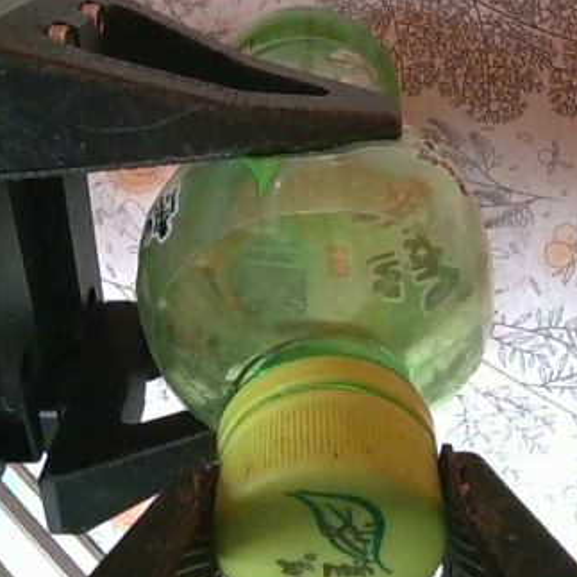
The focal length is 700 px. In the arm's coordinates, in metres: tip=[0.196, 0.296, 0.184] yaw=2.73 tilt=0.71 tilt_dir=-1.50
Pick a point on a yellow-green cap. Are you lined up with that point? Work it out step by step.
Yellow-green cap: at (327, 511)
Where the gripper would land, going straight down: (326, 493)
Gap right in the picture ≈ 0.005 m
Gap up in the picture ≈ 0.000 m
Picture right, in the arm's axes = (cos(yaw), sin(yaw)) = (cos(2.73), sin(2.73)) = (-0.916, 0.400)
Picture up, in the arm's axes = (-sin(yaw), cos(yaw)) = (-0.400, -0.916)
Move = gap right × picture right + gap up × picture up = 0.005 × (-0.916, 0.400) + 0.000 × (-0.400, -0.916) = (-0.005, 0.002) m
Goal = tip + move = (0.196, 0.296) + (-0.005, 0.002) = (0.191, 0.298) m
Distance to move = √((-0.005)² + 0.002²) = 0.005 m
Lined up (within 0.02 m)? 0.005 < 0.02, so yes
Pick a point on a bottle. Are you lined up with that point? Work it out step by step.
Bottle: at (315, 288)
Where the gripper would land, going straight down: (326, 493)
Gap right in the picture ≈ -0.003 m
Gap up in the picture ≈ 0.029 m
Picture right, in the arm's axes = (cos(yaw), sin(yaw)) = (cos(2.73), sin(2.73)) = (-0.916, 0.400)
Picture up, in the arm's axes = (-sin(yaw), cos(yaw)) = (-0.400, -0.916)
Move = gap right × picture right + gap up × picture up = -0.003 × (-0.916, 0.400) + 0.029 × (-0.400, -0.916) = (-0.009, -0.028) m
Goal = tip + move = (0.196, 0.296) + (-0.009, -0.028) = (0.187, 0.268) m
Distance to move = √((-0.009)² + (-0.028)²) = 0.029 m
Lined up (within 0.02 m)? 0.029 ≥ 0.02, so no
